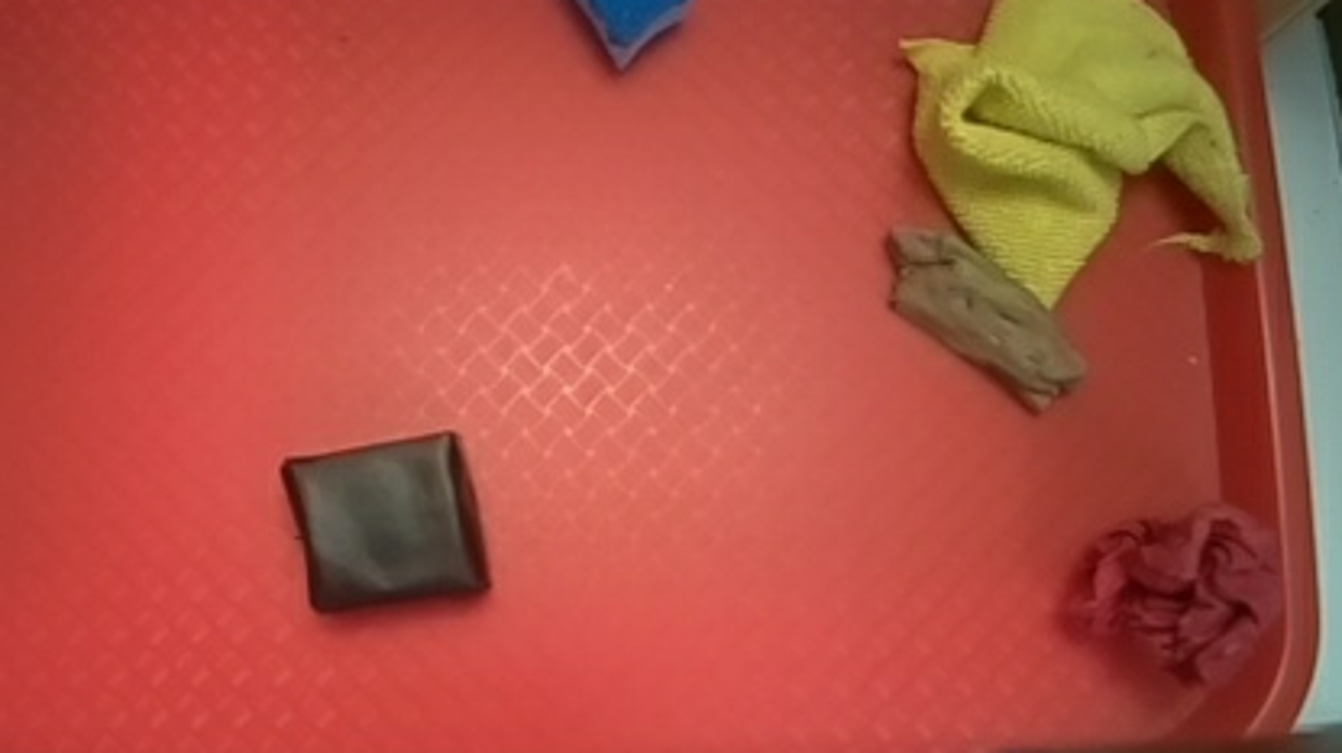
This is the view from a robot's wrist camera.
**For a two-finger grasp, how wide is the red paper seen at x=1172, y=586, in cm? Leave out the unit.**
4.6

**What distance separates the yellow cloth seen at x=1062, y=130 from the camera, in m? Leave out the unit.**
0.274

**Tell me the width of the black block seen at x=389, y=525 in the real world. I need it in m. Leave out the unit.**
0.047

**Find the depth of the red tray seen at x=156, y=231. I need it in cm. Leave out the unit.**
30.1

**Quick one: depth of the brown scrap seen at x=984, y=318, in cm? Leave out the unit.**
29.0

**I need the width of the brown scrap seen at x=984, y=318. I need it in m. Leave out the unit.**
0.024

